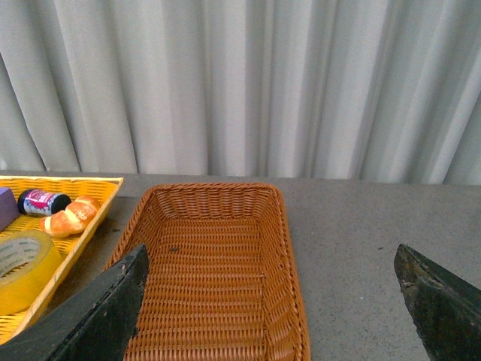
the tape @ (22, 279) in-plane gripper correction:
left by 11.1 in; down by 8.7 in
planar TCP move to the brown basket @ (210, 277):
left by 2.1 in; down by 10.4 in
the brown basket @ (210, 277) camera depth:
17.0 in
